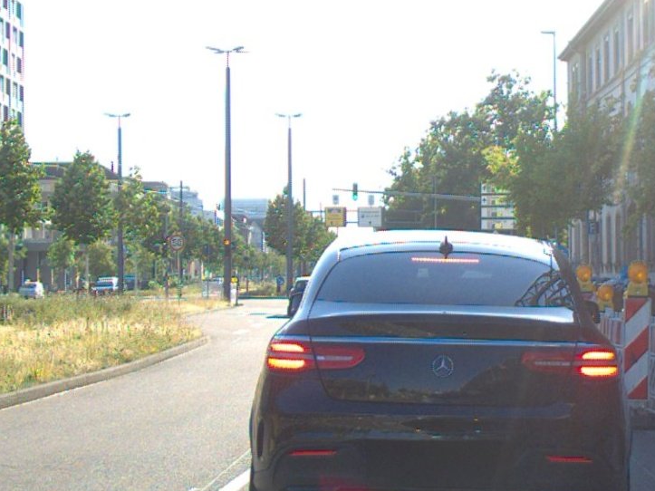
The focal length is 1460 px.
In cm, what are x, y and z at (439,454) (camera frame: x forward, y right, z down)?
(689, 53, 94)

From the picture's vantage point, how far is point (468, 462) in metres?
6.97

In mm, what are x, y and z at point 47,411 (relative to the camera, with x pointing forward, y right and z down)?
(15918, -2959, 1686)

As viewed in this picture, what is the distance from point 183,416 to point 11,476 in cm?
483

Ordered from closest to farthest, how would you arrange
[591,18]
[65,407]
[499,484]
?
[499,484]
[65,407]
[591,18]

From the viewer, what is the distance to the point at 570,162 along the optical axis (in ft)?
140

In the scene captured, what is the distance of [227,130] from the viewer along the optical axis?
74406 mm

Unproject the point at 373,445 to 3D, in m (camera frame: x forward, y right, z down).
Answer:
(7.01, 0.22, 0.91)

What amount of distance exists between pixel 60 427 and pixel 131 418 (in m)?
0.93

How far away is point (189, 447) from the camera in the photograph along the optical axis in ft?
41.8

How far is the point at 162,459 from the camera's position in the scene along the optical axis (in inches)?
469

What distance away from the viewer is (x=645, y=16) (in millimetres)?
54208

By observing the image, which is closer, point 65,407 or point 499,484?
point 499,484

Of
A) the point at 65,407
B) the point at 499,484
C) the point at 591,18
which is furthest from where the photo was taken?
the point at 591,18

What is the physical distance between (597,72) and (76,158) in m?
25.8

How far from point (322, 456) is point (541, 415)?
1.06 m

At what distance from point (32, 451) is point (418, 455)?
20.6ft

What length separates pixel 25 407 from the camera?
16.4 metres

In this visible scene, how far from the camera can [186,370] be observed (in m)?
22.8

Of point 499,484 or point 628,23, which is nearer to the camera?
point 499,484

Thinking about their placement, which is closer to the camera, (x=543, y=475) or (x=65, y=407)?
(x=543, y=475)

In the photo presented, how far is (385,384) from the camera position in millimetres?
6997

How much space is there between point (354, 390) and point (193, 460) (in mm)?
4993
